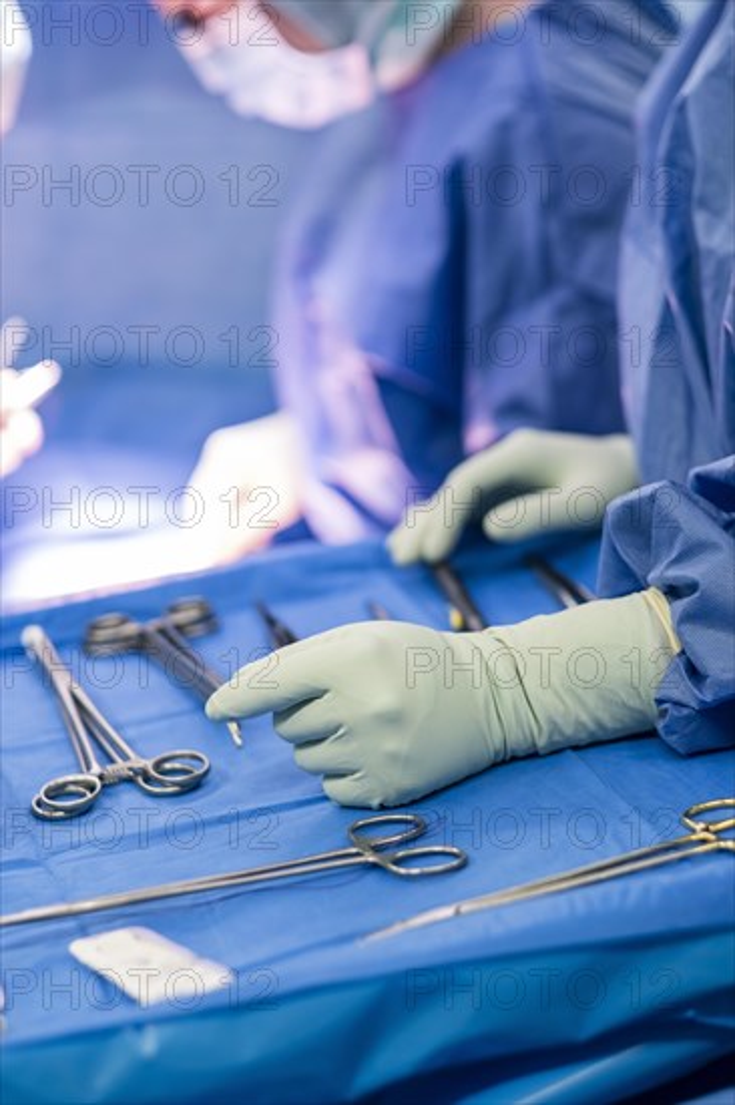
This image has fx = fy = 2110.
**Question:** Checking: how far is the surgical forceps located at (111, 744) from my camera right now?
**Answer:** 115.7 cm

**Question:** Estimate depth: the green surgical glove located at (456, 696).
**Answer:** 110.4 cm

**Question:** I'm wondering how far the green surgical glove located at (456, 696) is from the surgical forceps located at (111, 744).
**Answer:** 19.7 cm

